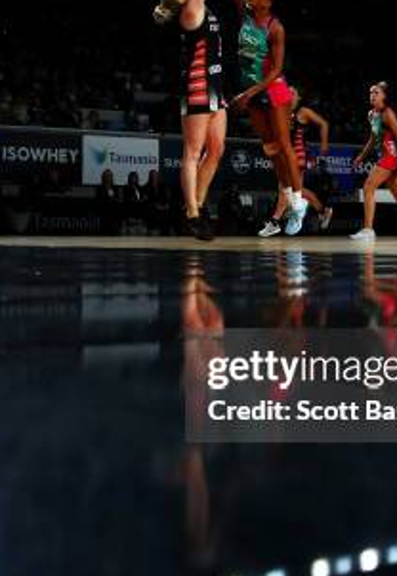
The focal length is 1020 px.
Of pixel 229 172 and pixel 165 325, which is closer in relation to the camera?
pixel 165 325

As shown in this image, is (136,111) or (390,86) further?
(390,86)

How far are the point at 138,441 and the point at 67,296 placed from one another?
1521 millimetres

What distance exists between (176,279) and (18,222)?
485 inches

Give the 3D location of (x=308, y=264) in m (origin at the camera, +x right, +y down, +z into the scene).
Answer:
(0.40, -0.09, 3.70)

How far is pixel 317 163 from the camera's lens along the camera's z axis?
1781cm

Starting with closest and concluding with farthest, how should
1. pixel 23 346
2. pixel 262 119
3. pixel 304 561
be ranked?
pixel 304 561
pixel 23 346
pixel 262 119

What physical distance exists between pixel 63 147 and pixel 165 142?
183 cm

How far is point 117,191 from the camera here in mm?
15857

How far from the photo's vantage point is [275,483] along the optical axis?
67 centimetres

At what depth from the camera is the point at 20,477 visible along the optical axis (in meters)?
0.68

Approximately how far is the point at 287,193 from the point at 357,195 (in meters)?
11.0

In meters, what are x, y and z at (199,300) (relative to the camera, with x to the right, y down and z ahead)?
(0.00, 0.02, 2.13)

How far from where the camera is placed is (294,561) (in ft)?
1.68

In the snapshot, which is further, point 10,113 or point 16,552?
point 10,113

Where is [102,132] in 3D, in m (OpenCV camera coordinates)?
(-1.51, -2.44, 16.06)

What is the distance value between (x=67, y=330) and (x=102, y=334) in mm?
88

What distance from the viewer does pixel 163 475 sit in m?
0.68

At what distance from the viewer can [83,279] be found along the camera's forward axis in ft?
9.36

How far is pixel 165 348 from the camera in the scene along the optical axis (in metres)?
1.37

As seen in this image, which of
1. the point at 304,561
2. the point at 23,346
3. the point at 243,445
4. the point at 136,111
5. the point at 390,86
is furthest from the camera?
the point at 390,86

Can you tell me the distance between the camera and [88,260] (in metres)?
4.01

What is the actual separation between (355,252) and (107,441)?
4.50m
